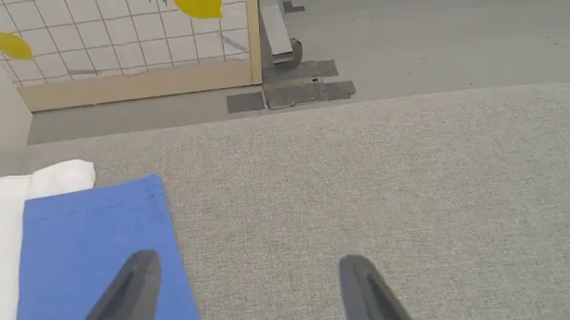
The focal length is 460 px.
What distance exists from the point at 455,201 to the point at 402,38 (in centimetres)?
78.1

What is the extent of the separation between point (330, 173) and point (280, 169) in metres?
0.037

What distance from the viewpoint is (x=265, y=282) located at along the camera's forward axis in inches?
10.92

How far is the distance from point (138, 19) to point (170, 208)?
0.575m

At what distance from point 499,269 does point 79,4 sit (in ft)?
2.416

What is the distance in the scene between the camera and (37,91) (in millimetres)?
867

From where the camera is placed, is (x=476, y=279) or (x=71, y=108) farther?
(x=71, y=108)

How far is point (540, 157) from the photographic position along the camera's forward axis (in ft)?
1.175

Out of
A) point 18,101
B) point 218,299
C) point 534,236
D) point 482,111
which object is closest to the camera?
point 218,299

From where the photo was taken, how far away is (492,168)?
1.143ft

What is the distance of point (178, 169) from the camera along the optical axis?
345mm

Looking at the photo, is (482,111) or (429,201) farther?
(482,111)

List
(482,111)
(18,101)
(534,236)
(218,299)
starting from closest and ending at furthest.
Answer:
1. (218,299)
2. (534,236)
3. (482,111)
4. (18,101)

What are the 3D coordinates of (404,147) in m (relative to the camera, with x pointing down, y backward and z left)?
(-0.008, -0.363, -0.089)

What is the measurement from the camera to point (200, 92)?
0.937 meters

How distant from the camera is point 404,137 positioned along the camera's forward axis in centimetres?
37.1

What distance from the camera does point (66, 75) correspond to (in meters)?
0.853

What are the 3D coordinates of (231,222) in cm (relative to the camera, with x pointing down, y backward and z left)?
(4.3, -30.9, 3.6)

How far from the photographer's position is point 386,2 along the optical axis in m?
1.132

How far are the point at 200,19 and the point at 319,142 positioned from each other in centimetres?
53.0

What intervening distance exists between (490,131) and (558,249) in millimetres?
108

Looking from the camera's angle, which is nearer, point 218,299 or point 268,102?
point 218,299

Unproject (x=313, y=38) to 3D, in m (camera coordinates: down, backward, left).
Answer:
(-0.259, -1.052, -0.059)
